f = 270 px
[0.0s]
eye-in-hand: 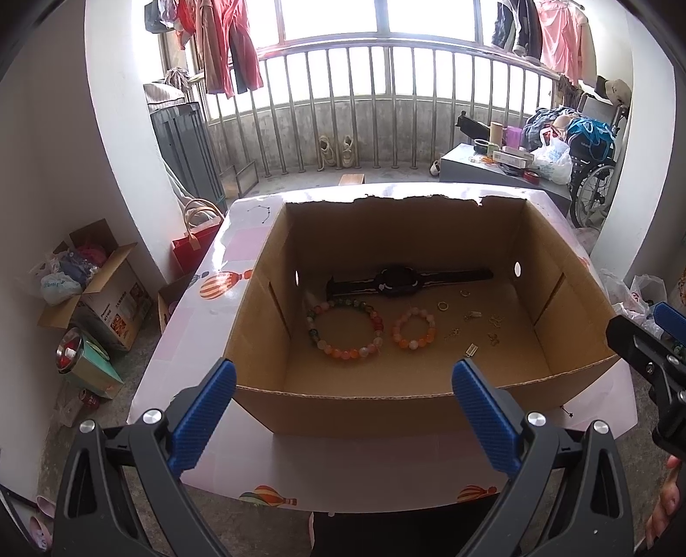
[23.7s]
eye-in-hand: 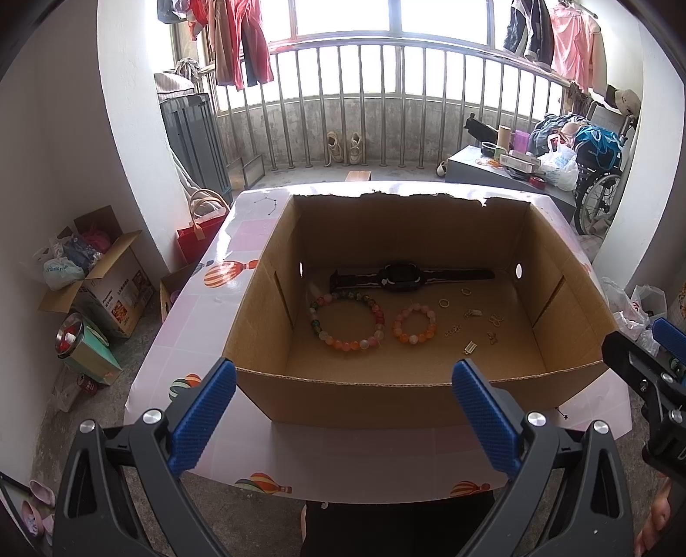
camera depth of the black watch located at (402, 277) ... 0.331 m.
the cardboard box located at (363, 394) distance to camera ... 0.151 m.
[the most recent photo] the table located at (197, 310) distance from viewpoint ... 0.329 m.
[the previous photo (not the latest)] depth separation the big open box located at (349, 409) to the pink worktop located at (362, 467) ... 0.042 m.
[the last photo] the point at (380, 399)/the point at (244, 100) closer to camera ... The point at (380, 399).
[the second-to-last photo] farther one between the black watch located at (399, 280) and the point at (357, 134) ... The point at (357, 134).
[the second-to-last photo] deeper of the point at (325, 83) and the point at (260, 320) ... The point at (325, 83).
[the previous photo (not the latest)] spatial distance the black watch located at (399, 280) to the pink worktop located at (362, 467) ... 0.218 m.
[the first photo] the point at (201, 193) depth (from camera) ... 1.317 m.
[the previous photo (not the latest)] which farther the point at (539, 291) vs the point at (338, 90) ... The point at (338, 90).
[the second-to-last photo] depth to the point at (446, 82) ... 1.465 m.
